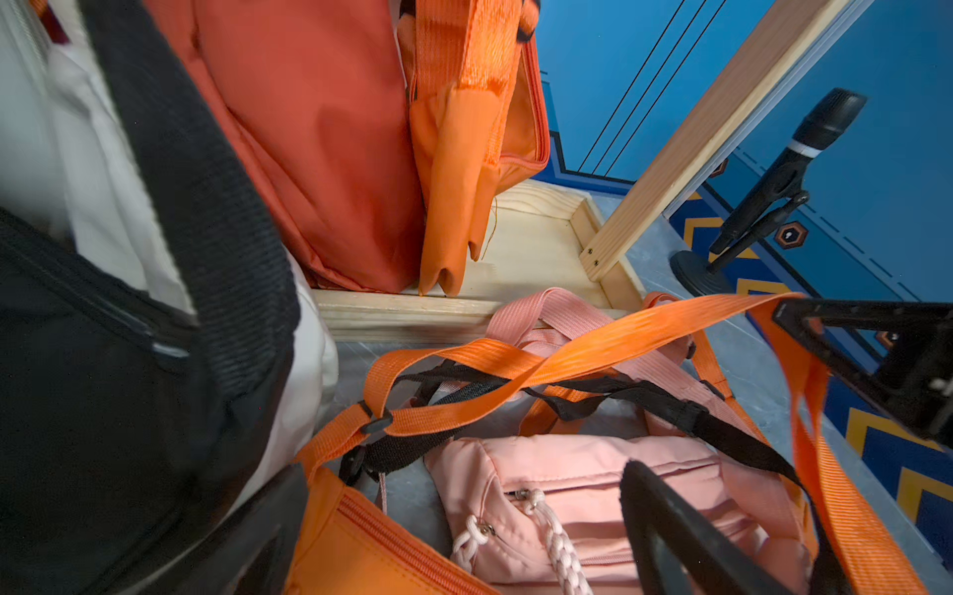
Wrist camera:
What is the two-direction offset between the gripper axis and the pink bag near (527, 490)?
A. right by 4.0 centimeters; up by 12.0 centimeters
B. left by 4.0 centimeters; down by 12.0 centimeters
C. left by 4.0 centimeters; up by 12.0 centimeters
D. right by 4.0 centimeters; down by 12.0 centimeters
D
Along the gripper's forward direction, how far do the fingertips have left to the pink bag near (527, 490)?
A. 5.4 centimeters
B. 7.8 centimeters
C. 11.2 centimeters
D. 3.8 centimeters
B
